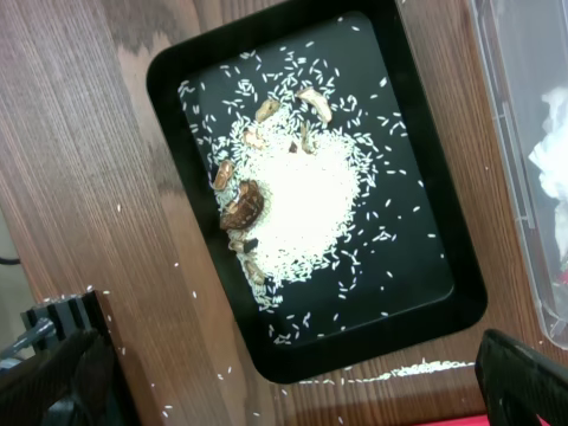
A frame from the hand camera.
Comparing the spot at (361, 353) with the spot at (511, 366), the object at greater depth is the spot at (361, 353).
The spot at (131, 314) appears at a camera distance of 34.4 centimetres.
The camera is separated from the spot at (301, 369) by 31.0 centimetres.
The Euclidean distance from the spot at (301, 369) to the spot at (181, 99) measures 24.0 centimetres.
